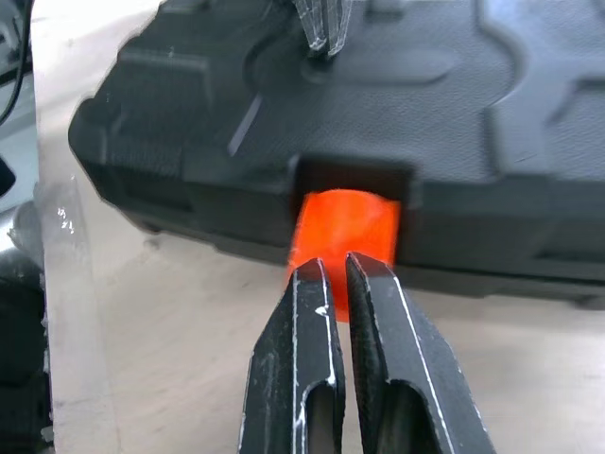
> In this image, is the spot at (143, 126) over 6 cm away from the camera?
Yes
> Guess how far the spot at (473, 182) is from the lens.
10.1 cm
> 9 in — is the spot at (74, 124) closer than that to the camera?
Yes
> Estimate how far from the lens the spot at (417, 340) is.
6.3 cm
